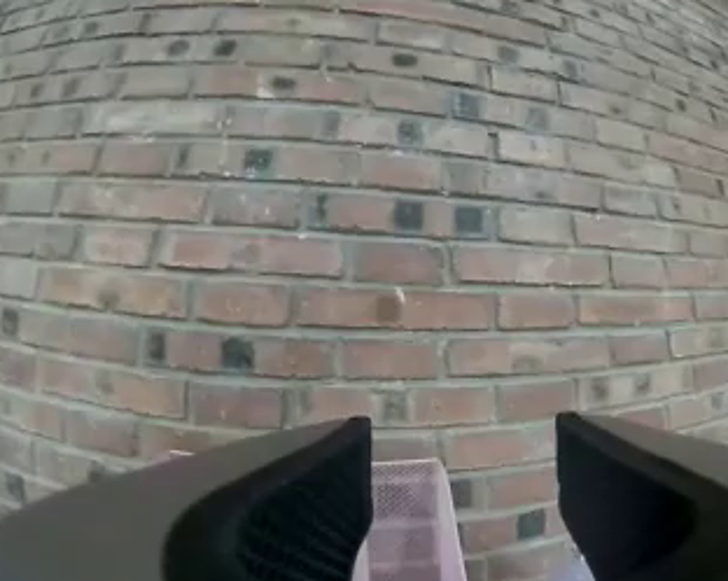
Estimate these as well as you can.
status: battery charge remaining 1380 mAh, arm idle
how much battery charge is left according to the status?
the status says 1380 mAh of charge remains.
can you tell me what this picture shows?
a weathered brick-patterned surface fills most of the view, with two dark gripper fingers and part of a pink mesh-like item at the bottom.
What distance separates the organizer at <416, 544> from the camera, in centimeters?
40.1 centimetres
camera to the point at <225, 281> distance pls
Report lengths in centimeters.
43.3 centimetres
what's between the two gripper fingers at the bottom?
a pink mesh-like object
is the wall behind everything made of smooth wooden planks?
no, it has a brick pattern
